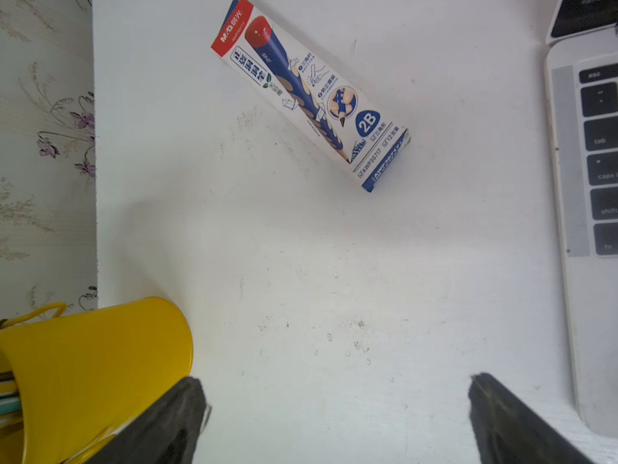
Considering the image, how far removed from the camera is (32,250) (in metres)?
0.33

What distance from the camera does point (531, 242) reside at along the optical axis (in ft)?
0.53

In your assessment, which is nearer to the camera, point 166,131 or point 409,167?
point 409,167

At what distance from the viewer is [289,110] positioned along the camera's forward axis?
0.22 metres

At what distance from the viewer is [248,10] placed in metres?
0.24

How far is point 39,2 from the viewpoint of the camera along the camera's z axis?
0.35m

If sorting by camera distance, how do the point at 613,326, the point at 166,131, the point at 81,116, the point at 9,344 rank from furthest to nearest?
1. the point at 81,116
2. the point at 166,131
3. the point at 9,344
4. the point at 613,326

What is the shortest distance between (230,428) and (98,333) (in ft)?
0.42

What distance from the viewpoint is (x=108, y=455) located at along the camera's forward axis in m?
0.07

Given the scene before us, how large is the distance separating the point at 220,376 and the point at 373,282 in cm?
16.3

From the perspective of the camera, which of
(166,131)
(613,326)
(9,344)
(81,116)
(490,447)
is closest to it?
(490,447)

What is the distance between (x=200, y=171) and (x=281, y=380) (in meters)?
0.19

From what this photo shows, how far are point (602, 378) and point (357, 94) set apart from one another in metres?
0.22

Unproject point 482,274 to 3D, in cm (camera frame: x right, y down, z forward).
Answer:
(11.4, 2.6, 17.2)

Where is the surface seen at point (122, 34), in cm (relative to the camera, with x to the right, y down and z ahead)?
(-20.0, -20.1, 32.4)

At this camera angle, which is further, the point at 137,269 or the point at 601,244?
the point at 137,269

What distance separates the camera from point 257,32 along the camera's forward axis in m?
0.23

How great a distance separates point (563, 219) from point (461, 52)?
121 mm

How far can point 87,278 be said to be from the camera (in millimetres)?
374

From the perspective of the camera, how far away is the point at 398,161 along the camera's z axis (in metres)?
0.20

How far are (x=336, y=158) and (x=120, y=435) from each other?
0.17 m

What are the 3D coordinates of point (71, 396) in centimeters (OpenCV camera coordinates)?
(-14.4, 9.5, 18.9)

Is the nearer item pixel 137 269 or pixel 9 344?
pixel 9 344
